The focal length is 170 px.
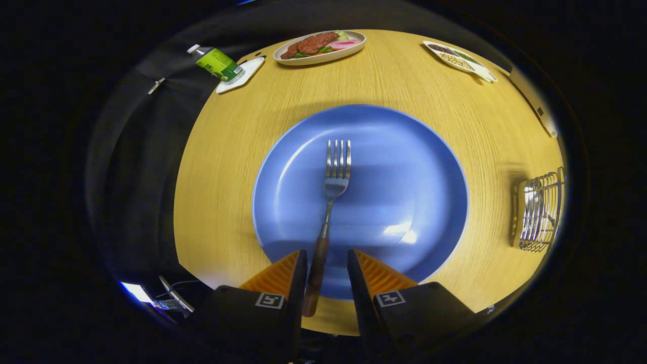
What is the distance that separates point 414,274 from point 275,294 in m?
0.12

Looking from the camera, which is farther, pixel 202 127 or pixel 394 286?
pixel 202 127

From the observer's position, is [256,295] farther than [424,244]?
No

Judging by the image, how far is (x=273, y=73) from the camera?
247 millimetres

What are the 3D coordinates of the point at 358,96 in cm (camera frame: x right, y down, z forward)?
(4.1, -14.0, 18.5)

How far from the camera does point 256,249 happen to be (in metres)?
0.18

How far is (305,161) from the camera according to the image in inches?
6.90

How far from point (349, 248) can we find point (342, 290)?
5.1 centimetres

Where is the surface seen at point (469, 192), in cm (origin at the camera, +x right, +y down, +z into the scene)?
(15.3, 0.4, 13.1)

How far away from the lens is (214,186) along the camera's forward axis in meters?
0.23

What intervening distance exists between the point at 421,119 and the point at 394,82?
3.26 inches

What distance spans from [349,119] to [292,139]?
66mm

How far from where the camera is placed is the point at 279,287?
78 mm

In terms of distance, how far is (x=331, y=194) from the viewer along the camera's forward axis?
161 millimetres

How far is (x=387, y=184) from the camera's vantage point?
153 millimetres

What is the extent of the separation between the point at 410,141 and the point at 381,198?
0.07 metres

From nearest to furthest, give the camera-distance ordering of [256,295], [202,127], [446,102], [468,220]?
1. [256,295]
2. [468,220]
3. [446,102]
4. [202,127]

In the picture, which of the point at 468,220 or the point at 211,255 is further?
the point at 211,255

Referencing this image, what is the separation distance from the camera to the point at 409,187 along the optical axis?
0.15 m

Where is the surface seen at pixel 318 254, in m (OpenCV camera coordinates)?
(-0.008, 0.069, 0.141)

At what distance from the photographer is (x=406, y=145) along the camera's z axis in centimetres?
15.1

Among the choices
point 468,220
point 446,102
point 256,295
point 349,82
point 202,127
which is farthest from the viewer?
point 202,127

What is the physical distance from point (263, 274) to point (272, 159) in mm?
127
